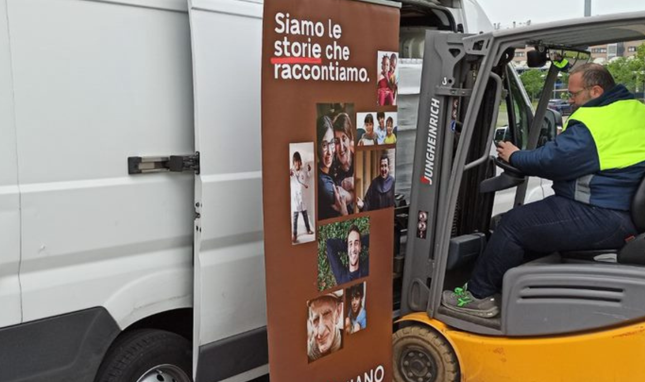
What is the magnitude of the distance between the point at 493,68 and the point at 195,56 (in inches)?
79.8

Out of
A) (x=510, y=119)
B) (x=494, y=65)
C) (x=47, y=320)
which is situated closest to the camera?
(x=47, y=320)

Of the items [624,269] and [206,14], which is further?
[624,269]

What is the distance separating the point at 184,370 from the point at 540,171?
2134mm

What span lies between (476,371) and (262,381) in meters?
1.39

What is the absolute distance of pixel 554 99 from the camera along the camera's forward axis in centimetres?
602

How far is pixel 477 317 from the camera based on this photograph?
15.0 ft

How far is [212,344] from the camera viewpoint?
11.8 ft

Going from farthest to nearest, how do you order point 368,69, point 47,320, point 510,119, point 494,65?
1. point 510,119
2. point 494,65
3. point 368,69
4. point 47,320

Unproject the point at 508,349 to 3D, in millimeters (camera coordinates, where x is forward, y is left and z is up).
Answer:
(4413, -995, -856)

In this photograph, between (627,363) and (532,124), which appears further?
(532,124)

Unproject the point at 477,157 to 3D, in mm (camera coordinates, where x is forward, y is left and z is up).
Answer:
(5029, -949, 205)

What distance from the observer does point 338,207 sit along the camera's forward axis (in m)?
3.70

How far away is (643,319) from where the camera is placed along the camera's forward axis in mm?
4058

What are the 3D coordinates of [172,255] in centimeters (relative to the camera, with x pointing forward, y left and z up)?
(351, 66, -29)

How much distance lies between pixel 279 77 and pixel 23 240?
121 centimetres

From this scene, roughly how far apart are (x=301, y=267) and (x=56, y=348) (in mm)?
1083

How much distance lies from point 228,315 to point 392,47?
1.55 m

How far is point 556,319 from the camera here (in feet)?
14.1

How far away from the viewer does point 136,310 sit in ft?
10.9

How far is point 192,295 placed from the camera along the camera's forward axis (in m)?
3.61

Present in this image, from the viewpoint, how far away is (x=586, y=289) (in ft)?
13.9

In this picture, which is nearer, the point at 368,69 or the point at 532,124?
the point at 368,69
